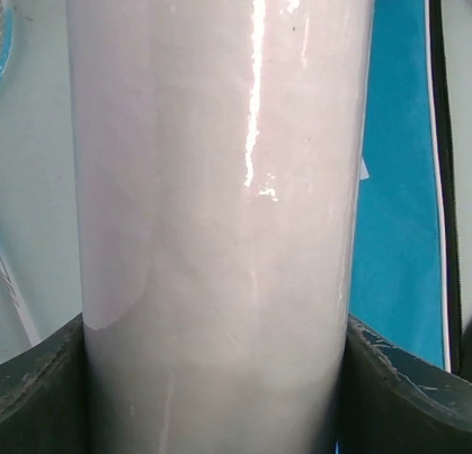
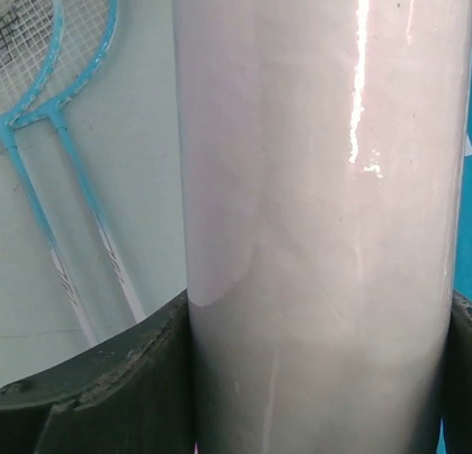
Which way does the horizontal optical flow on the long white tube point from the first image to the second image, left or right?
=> right
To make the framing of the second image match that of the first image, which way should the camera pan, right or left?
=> right
